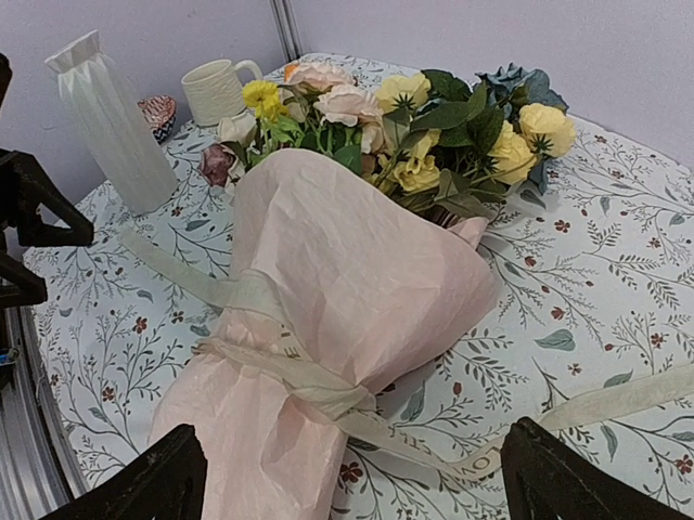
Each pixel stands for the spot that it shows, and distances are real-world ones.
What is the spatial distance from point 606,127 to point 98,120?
644 millimetres

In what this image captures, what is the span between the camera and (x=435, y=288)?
224mm

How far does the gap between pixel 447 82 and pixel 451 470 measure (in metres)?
0.343

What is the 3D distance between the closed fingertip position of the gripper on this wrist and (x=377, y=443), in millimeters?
91

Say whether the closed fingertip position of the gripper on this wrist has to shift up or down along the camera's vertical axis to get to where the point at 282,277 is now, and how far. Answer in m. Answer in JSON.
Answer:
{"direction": "up", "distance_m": 0.040}

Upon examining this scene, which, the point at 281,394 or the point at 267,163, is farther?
the point at 267,163

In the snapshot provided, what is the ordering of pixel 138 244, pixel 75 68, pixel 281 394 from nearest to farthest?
pixel 281 394 < pixel 75 68 < pixel 138 244

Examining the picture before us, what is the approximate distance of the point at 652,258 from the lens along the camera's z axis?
27.2 cm

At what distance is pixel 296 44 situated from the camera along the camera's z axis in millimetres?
728

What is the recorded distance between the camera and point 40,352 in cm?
31.9

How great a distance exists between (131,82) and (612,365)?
2.565 feet

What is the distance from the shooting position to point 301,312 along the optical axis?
207 mm

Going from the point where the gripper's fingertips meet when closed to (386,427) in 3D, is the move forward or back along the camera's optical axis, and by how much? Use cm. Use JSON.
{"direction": "forward", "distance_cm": 8.2}

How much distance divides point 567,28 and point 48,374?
747 millimetres

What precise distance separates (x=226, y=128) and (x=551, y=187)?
1.203 ft

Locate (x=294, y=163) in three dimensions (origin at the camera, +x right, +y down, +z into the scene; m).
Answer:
(-0.038, -0.067, 0.255)

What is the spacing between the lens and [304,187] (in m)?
0.248

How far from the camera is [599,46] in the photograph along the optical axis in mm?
338

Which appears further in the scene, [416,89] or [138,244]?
[138,244]

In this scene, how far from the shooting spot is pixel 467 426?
224 millimetres

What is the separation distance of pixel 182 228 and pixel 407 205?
268mm

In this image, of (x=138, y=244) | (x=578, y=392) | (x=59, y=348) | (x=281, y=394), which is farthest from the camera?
(x=138, y=244)

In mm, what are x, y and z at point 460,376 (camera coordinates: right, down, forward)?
(80, 86, 248)

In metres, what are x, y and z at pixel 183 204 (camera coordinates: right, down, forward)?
(-0.210, -0.067, 0.436)

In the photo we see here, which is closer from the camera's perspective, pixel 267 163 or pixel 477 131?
pixel 267 163

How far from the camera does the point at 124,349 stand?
1.010 ft

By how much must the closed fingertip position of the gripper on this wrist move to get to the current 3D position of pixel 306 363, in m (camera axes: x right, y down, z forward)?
(-0.023, 0.002, 0.089)
